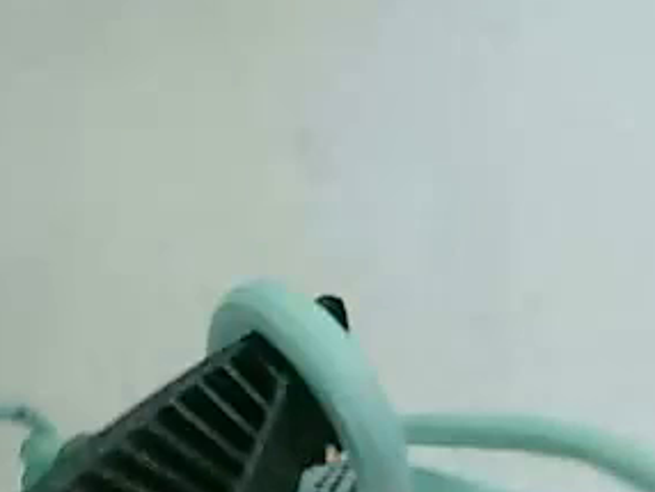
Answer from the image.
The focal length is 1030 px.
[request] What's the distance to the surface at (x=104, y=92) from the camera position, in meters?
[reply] 0.443m
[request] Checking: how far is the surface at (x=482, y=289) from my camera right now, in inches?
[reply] 16.4in
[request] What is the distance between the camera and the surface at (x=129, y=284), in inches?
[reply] 15.9in
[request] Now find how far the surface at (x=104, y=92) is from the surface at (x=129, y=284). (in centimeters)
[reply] 9.1cm
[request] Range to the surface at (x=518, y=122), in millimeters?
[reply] 458mm
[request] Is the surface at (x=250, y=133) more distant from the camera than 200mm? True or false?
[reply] True
